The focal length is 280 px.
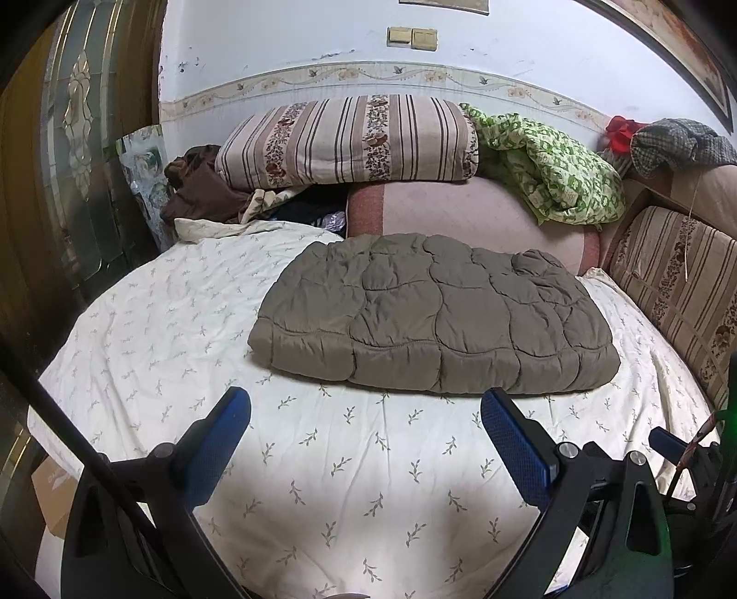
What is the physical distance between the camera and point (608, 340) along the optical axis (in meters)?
0.313

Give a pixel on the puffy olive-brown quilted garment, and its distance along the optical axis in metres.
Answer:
(433,314), 0.337 metres

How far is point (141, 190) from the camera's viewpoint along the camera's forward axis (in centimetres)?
72.8

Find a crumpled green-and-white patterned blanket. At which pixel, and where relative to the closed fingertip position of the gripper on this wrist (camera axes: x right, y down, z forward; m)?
(547,170), offset (0.464, -0.387, 0.423)

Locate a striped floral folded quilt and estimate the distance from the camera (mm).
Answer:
(346, 143), 656 mm

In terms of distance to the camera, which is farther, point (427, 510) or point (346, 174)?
point (346, 174)

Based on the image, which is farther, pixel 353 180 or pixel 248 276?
pixel 353 180

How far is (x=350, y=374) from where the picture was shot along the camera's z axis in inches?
12.92

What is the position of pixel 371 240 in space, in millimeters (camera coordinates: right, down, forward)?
(8, -125, 513)

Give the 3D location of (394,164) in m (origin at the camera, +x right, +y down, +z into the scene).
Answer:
(0.074, -0.376, 0.675)

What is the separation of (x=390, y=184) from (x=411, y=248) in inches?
13.71

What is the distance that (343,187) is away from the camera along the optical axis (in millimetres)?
805

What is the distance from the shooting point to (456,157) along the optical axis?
64.3 cm

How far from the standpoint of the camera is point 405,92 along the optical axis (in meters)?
0.757

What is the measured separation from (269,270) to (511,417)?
58.9 centimetres

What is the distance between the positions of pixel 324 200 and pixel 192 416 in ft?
2.315

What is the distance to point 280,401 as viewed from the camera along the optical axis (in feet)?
1.086

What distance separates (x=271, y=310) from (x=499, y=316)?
296 mm

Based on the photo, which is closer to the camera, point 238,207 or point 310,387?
point 310,387

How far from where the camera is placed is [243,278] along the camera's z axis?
0.573m
